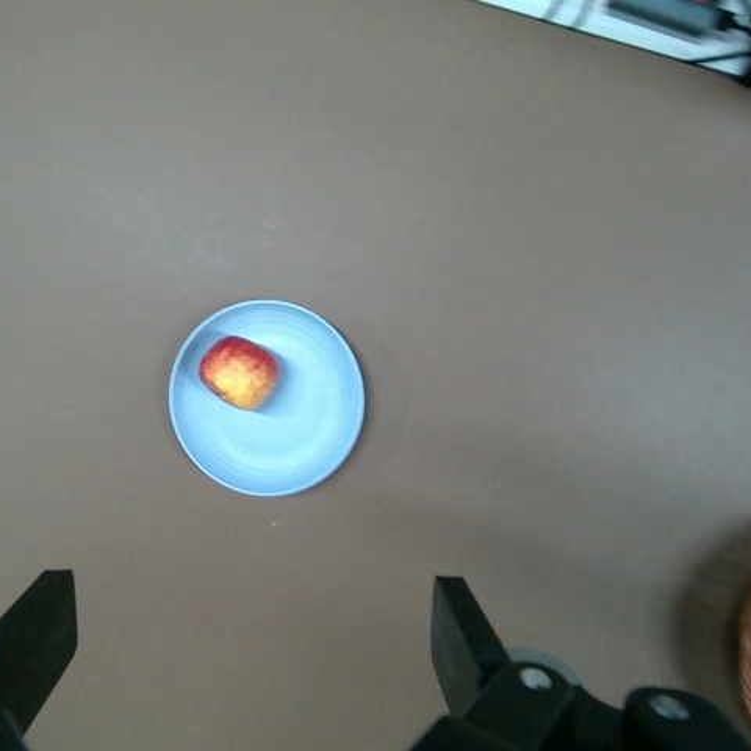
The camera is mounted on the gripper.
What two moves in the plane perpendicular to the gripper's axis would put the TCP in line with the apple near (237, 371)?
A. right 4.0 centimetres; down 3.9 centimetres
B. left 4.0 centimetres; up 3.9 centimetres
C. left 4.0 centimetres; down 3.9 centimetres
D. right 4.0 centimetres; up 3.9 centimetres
B
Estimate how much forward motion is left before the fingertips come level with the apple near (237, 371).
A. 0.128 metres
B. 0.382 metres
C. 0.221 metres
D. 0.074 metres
B
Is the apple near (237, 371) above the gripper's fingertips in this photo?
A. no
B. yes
B
